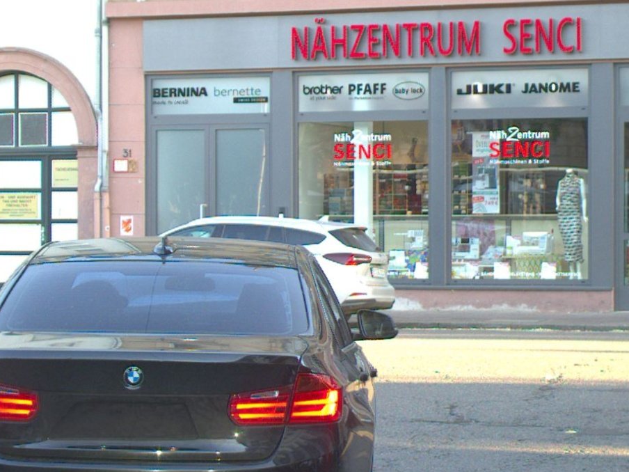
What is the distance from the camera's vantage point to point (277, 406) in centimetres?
880

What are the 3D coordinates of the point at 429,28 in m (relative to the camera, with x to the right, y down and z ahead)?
(1.67, -3.01, 34.75)

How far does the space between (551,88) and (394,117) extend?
240cm

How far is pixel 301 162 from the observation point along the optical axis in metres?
35.6

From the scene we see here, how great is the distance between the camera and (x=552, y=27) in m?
34.2

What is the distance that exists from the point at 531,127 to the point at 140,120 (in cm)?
640

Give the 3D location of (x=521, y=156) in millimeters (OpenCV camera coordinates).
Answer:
(2998, -1132, 34540)

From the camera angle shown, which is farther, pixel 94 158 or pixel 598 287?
pixel 94 158

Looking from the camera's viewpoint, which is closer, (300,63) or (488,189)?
(300,63)

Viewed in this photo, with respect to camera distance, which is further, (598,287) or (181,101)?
(181,101)

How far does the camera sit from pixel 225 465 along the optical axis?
8776mm

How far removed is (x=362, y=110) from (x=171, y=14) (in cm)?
333

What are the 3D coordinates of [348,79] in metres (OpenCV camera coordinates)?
(0.51, -2.32, 35.52)

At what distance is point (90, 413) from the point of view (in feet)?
28.8

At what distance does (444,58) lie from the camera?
3471 centimetres

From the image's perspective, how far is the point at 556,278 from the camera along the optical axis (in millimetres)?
34843

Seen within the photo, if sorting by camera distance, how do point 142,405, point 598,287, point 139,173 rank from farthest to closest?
point 139,173 > point 598,287 > point 142,405

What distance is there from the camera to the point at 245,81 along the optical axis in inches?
1422

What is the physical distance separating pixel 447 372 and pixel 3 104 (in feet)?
58.3

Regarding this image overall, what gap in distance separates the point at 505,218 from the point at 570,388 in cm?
1640

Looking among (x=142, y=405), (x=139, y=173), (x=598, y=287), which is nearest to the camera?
(x=142, y=405)

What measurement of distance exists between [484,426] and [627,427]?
99cm

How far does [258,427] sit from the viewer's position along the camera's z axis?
8796mm
